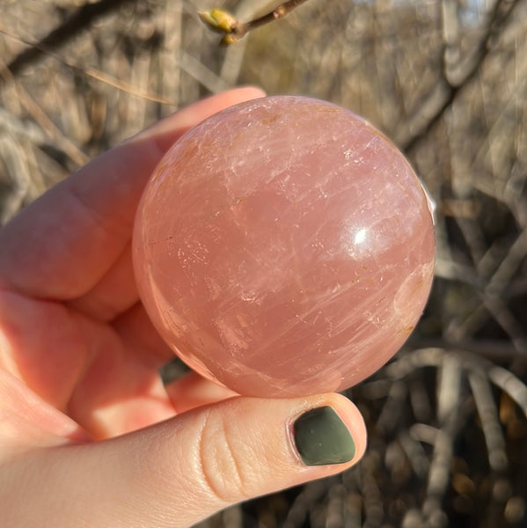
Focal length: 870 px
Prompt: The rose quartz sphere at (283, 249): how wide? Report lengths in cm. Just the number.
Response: 6.3

